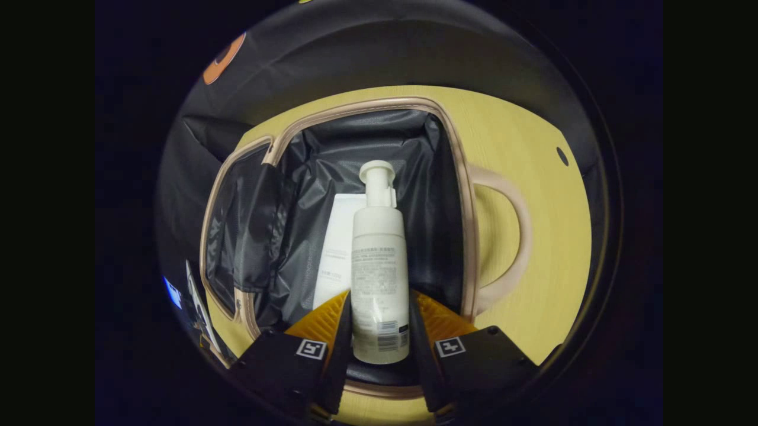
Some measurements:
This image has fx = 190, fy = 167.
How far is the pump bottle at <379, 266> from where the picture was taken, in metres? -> roughly 0.127 metres
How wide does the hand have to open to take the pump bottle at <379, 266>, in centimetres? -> roughly 4.0 centimetres
